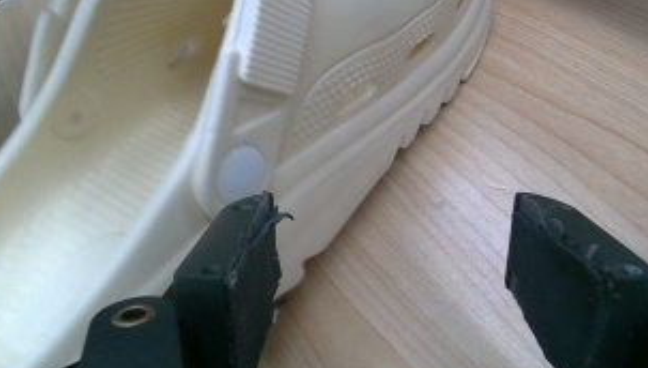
**Which sits closer to the camera, the point at 435,142 or the point at 578,187, in this frame?**
It looks like the point at 578,187 is nearer.

**How far back from the lens is the point at 122,270? I need it in millimeters.**
The camera is 95 mm from the point at 122,270.

**Out of the point at 477,99 and the point at 274,103, which is closer in?**
The point at 274,103, by the look of it.

